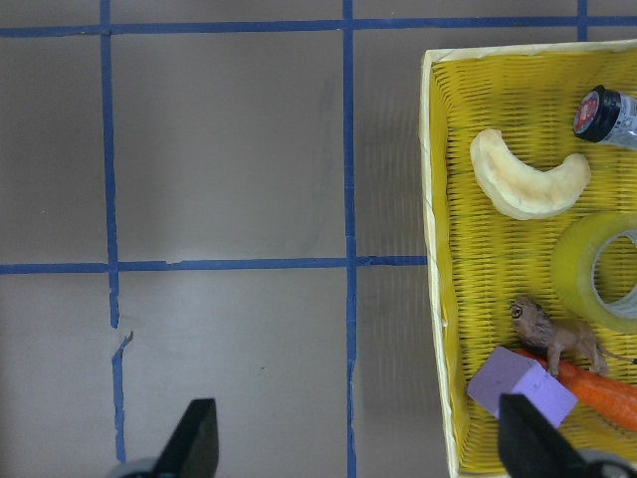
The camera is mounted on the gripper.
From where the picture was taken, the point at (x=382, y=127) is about 46.1 cm away.
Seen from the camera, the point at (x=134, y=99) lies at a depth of 46.3 cm.
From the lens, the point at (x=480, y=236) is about 45.9 cm away.
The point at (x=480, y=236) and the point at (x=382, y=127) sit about 14.5 cm from each other.
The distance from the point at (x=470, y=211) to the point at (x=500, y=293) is 8.7 cm.
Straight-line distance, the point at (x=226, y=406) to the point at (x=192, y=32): 38.1 cm.
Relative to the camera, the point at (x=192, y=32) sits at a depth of 45.8 cm.
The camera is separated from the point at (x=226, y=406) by 48.0 cm.
